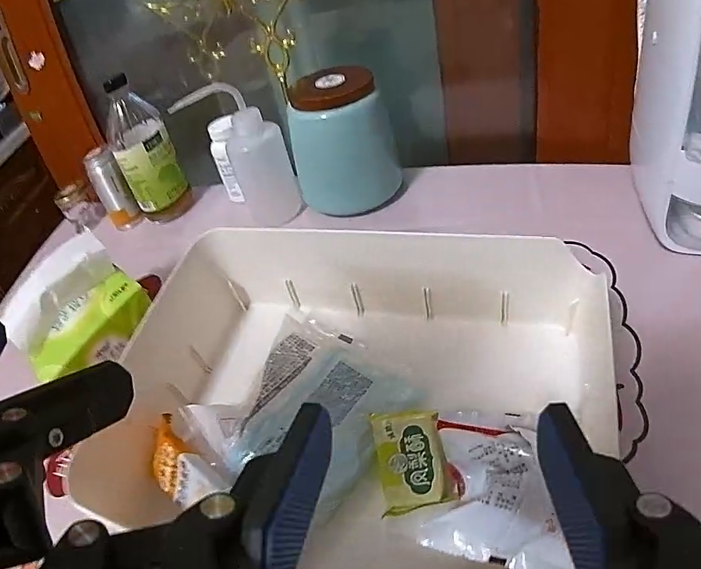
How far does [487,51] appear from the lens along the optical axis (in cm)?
47.4

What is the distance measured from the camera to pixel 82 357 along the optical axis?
0.372m

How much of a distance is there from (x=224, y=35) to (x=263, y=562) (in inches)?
22.92

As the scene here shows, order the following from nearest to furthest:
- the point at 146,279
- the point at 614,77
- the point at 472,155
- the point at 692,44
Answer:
the point at 692,44 < the point at 614,77 < the point at 146,279 < the point at 472,155

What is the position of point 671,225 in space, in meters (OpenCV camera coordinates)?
(0.283, -0.054, 0.352)

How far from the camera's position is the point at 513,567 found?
21.0cm

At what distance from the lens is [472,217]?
46.8cm

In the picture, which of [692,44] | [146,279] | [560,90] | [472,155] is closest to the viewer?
[692,44]

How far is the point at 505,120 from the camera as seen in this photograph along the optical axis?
529mm

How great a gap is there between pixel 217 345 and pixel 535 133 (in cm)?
43.0

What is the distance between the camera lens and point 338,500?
285 millimetres

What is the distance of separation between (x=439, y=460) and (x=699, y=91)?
1.060 ft

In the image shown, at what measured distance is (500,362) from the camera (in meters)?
0.341

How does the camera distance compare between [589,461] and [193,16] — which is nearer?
[589,461]

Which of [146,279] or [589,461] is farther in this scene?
[146,279]

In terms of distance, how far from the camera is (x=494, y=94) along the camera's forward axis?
0.510m

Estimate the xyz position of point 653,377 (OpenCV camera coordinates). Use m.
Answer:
(0.223, 0.071, 0.299)

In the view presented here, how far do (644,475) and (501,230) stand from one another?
0.270 meters

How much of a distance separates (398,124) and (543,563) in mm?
506

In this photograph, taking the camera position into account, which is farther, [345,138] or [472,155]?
[472,155]

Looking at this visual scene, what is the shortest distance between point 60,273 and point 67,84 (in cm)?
35.4

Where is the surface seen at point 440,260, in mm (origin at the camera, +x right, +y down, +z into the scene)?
(65, -17, 340)

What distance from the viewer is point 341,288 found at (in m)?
0.391
